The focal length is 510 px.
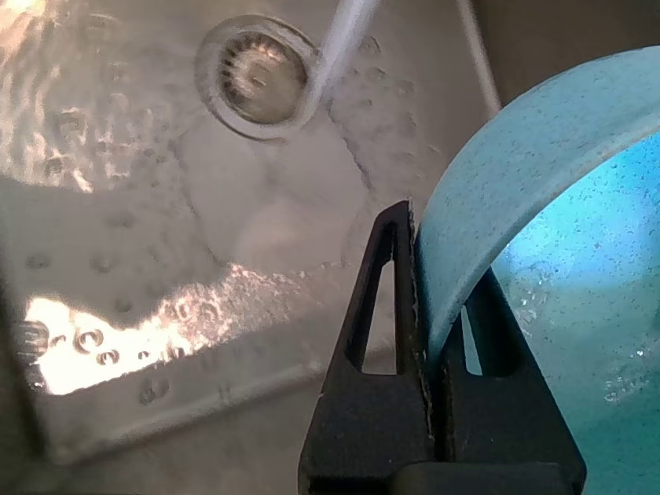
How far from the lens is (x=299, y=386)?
43.9cm

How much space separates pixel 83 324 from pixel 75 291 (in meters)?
0.027

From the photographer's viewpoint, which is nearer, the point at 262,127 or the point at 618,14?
the point at 618,14

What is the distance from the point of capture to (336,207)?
1.630ft

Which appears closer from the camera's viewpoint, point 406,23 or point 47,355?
point 47,355

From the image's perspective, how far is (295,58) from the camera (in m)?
0.496

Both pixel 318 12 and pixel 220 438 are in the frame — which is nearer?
pixel 220 438

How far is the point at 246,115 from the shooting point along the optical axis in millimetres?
476

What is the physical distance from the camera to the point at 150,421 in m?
0.409

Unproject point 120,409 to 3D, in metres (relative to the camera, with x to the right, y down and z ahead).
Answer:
(-0.162, 0.126, 0.407)

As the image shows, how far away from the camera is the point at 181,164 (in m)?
0.454

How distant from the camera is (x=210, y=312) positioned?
0.449 meters

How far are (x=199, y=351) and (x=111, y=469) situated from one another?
4.23 inches

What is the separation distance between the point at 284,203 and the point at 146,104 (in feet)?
0.477

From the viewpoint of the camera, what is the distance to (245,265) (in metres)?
0.464

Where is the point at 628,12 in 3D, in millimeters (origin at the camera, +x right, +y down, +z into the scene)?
(233, -183, 379)

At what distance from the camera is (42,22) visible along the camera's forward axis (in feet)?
1.391

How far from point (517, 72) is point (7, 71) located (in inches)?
17.65

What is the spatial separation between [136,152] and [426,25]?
328 millimetres

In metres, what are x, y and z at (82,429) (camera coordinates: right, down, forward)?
(-0.185, 0.136, 0.396)

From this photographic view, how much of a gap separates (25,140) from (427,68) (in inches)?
14.96
